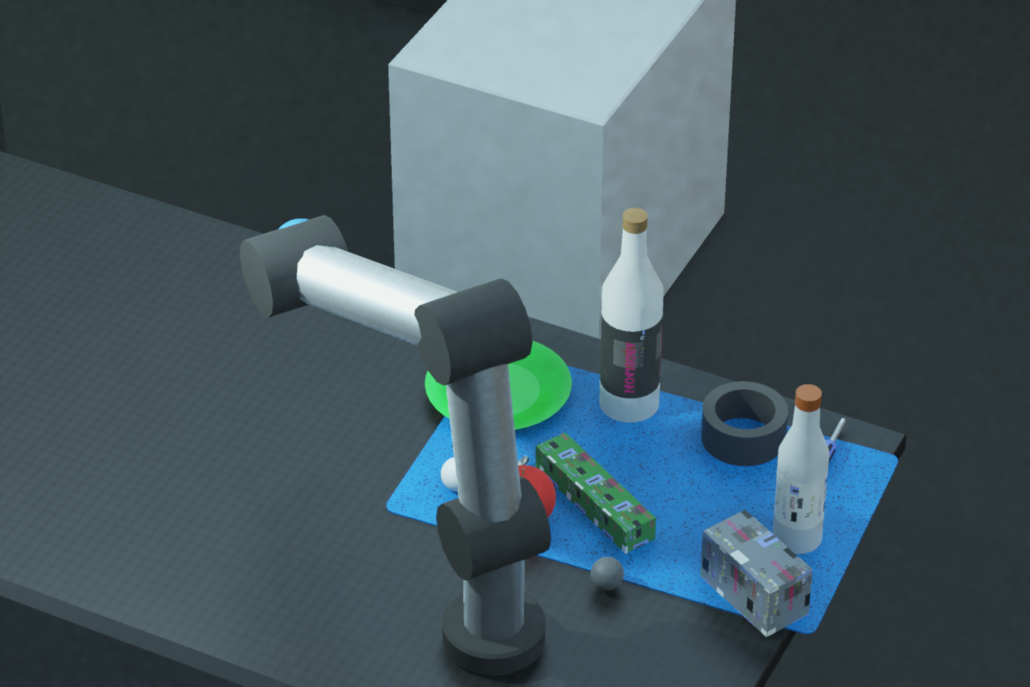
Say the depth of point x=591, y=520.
12.3 ft.

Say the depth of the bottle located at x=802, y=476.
11.9 ft.

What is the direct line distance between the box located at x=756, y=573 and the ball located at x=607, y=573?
0.6 ft.

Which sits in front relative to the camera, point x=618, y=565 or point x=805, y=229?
Point x=618, y=565.

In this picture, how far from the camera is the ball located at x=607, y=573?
11.9 ft.

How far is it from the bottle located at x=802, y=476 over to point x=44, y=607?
3.6 ft.

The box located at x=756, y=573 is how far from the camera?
11.7 ft.

